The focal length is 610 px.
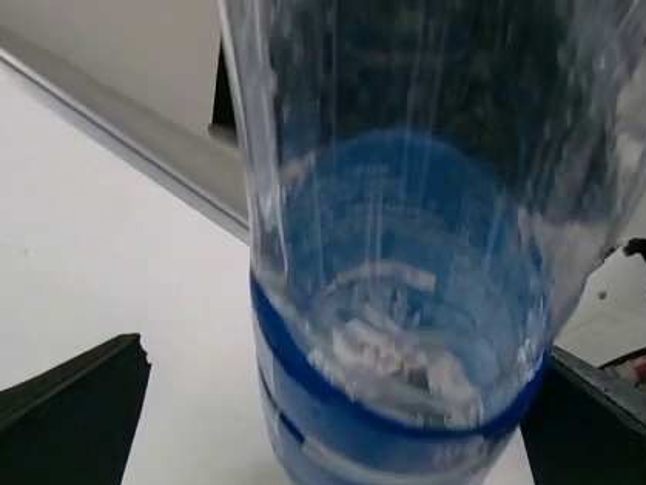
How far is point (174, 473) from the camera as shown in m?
0.461

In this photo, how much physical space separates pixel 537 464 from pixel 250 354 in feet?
1.587

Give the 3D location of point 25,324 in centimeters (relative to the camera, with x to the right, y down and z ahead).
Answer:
(-22.3, 6.2, 45.8)

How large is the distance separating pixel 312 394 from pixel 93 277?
469 millimetres

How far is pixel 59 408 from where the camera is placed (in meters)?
0.108

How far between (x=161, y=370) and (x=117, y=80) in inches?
13.60

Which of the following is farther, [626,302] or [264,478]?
[264,478]

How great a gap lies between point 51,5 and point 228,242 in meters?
0.301

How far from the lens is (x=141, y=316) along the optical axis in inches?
21.00

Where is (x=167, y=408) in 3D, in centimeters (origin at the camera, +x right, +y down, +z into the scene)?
(-12.7, 13.7, 49.2)

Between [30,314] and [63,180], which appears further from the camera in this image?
[63,180]

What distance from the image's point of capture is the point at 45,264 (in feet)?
1.645

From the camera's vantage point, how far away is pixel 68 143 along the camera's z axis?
1.989ft

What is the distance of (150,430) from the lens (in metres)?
0.470

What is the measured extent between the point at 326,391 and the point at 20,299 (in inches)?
17.22

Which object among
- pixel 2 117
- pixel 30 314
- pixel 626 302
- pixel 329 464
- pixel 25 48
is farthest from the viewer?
pixel 25 48

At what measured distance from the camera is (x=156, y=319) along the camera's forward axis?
0.543 m

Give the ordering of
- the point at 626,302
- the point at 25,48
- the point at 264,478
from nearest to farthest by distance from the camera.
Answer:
the point at 626,302 → the point at 264,478 → the point at 25,48

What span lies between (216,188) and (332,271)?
26.09 inches

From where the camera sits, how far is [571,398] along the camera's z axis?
0.105 meters

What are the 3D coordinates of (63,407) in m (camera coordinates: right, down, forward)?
(-0.047, 0.030, 0.109)

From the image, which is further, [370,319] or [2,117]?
[2,117]

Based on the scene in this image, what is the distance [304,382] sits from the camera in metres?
0.098
